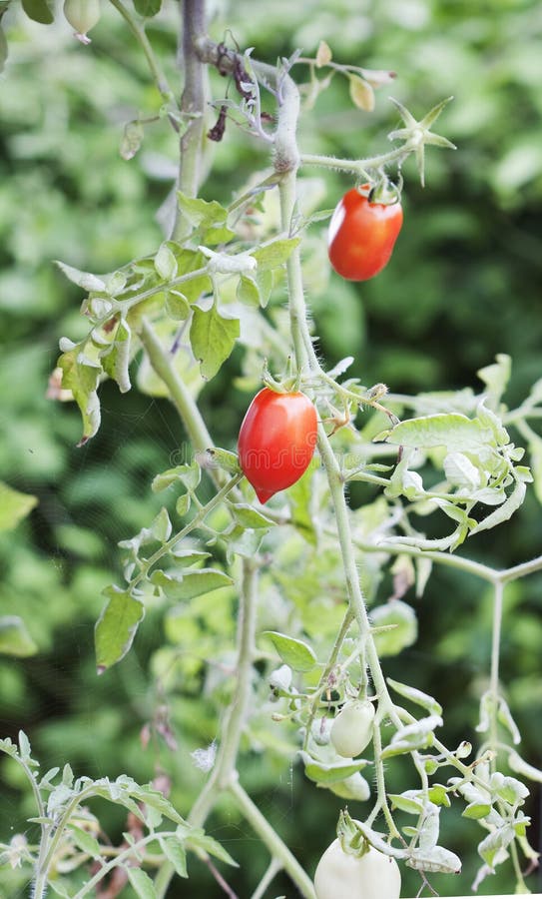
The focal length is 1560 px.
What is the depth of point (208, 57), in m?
0.863
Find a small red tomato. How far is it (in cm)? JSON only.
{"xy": [276, 441], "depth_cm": 72.9}
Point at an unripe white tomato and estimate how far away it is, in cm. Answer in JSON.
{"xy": [353, 728], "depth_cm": 71.6}
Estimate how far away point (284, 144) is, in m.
0.771
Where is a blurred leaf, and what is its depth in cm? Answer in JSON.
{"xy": [212, 339], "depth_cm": 75.7}
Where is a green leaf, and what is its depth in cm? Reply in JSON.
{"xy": [441, 433], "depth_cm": 72.4}
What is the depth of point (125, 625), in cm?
82.2
